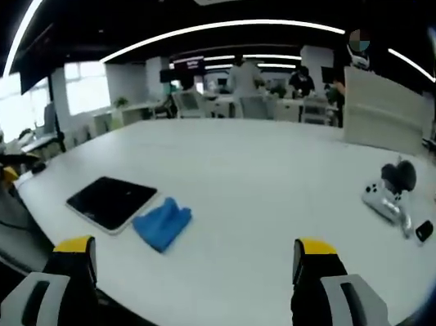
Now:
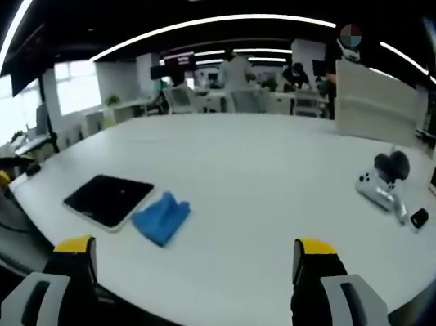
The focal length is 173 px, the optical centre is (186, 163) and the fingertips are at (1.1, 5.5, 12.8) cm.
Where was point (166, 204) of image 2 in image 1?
[168, 210]
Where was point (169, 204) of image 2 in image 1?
[171, 210]
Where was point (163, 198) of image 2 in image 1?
[165, 204]
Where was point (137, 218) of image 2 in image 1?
[138, 222]
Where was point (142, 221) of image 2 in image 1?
[143, 226]
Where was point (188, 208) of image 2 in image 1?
[190, 215]
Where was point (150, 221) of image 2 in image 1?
[151, 226]
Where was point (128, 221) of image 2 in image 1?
[128, 225]
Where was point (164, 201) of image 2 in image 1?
[166, 207]
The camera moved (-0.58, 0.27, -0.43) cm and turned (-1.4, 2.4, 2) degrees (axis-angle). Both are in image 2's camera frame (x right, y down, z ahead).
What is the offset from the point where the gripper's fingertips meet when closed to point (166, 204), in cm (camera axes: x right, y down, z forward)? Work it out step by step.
In image 1: (168, 210)
Lens distortion: small
Corrected for the turn = (168, 210) rotated by (1.4, -2.4, -2) degrees = (162, 206)
Parallax in x = 162 - 166 = -4 px, too small to triangulate
Depth by eye: about 31.7 cm
Right of the camera: about -3.7 cm
Down from the camera: about 7.7 cm
From the fingertips = (right, down, depth) - fingertips = (-3.7, 7.7, 31.7) - (1.1, 5.5, 12.8) = (-4.8, 2.2, 18.9) cm
If I closed now, would that point be between the fingertips? no
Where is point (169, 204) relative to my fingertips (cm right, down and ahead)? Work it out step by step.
In image 1: (171, 210)
Lens distortion: small
Corrected for the turn = (171, 210) rotated by (1.4, -2.4, -2) degrees = (165, 206)
Parallax in x = 165 - 169 = -4 px, too small to triangulate
Depth by eye: about 31.7 cm
Right of the camera: about -3.1 cm
Down from the camera: about 7.7 cm
From the fingertips = (right, down, depth) - fingertips = (-3.1, 7.7, 31.7) - (1.1, 5.5, 12.8) = (-4.2, 2.2, 18.9) cm
If I closed now, would that point be between the fingertips? no
